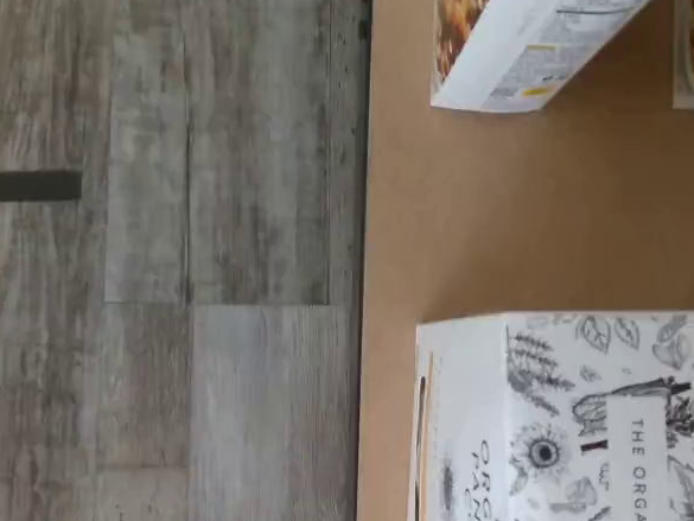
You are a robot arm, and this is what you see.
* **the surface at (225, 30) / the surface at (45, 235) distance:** 16.6 cm
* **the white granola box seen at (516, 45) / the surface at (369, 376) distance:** 17.0 cm
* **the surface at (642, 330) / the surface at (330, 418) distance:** 27.2 cm
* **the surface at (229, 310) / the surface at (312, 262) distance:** 5.8 cm
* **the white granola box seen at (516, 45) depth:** 28.6 cm
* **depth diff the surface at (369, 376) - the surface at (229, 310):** -7.1 cm
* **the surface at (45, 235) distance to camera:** 43.1 cm
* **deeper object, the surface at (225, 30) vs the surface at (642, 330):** the surface at (225, 30)
